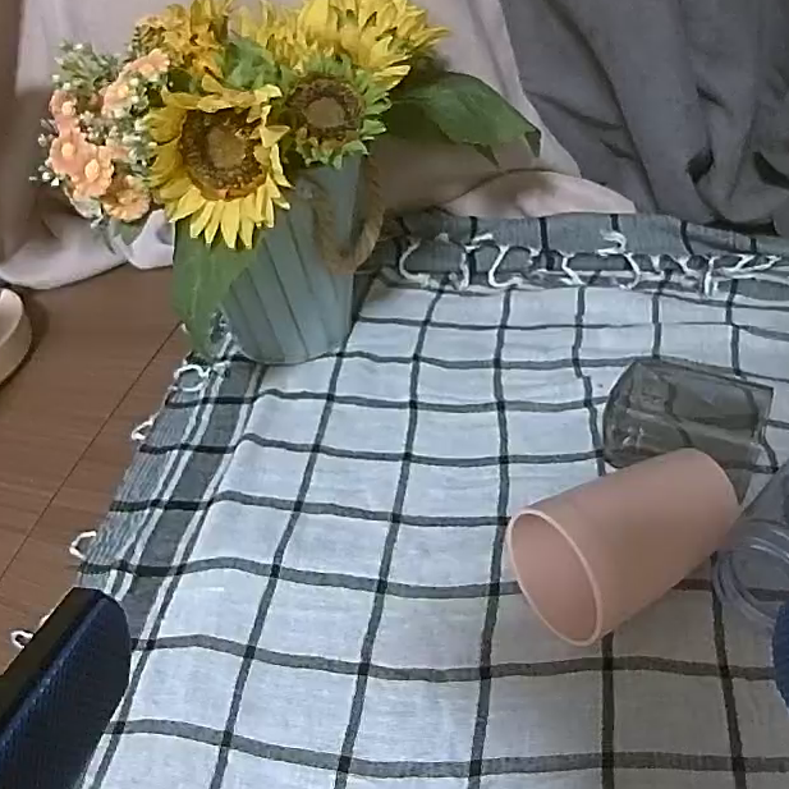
> Is the width of the pink cup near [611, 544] shorter than 12 cm? Return a boolean.
true
> With respect to the picture, does the sunflower vase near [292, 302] head down or up to reach the pink cup?
down
> Moving the pink cup horizontally to reach the sunflower vase: right or left?
left
> which direction in depth does the sunflower vase travel to get to the pink cup: farther from the camera or closer to it?
closer
